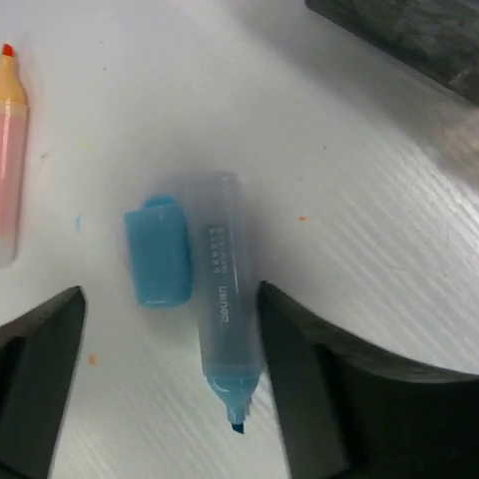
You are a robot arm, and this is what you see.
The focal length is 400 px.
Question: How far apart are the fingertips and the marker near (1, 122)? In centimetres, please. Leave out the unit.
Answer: 11.1

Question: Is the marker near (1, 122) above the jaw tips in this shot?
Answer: yes

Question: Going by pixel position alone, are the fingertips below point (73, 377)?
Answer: no

